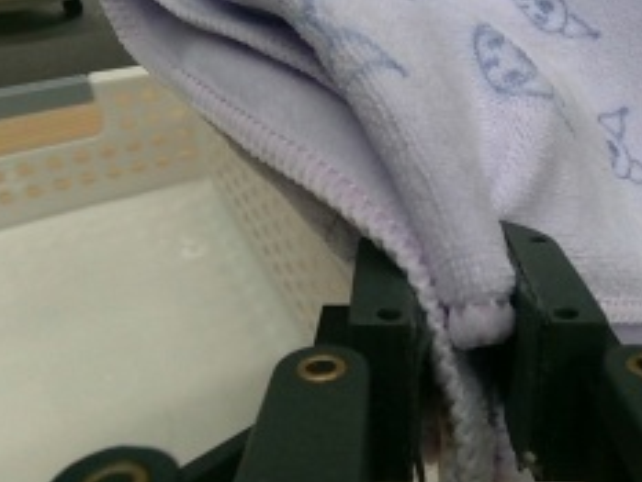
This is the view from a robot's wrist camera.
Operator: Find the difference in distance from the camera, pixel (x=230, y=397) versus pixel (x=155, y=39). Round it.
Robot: 17 cm
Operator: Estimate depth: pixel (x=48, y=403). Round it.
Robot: 30 cm
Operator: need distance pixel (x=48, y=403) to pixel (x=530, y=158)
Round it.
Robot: 27 cm
